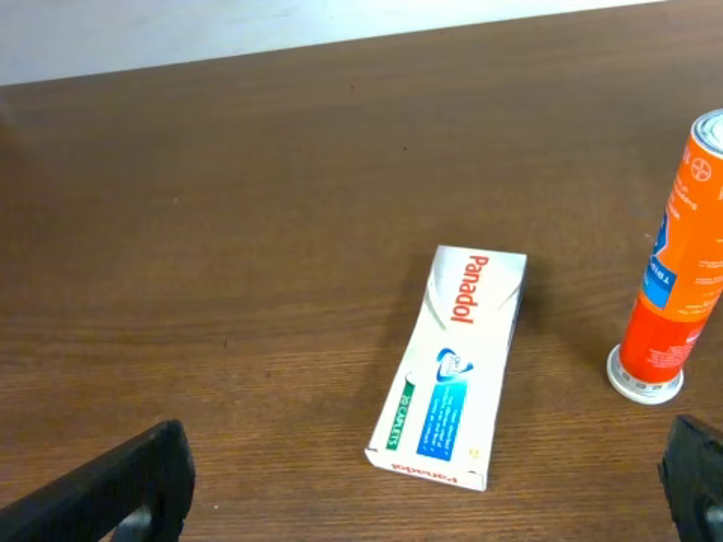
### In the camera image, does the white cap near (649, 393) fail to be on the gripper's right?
No

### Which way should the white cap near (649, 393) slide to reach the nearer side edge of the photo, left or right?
Right

